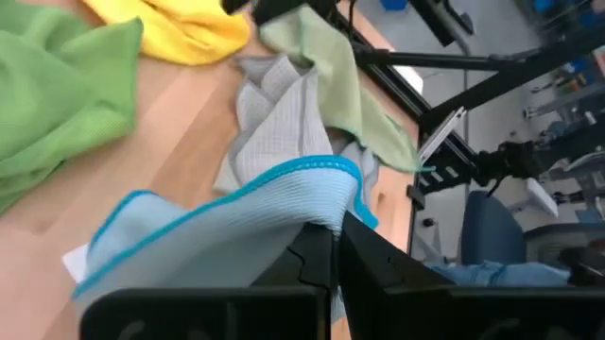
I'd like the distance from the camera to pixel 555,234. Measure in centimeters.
151.8 centimeters
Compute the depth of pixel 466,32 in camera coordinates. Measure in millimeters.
983 millimeters
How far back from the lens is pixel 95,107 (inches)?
11.4 inches
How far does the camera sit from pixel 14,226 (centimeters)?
25.2 centimeters
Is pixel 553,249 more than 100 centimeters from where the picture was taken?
Yes
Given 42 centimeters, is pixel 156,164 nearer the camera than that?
Yes
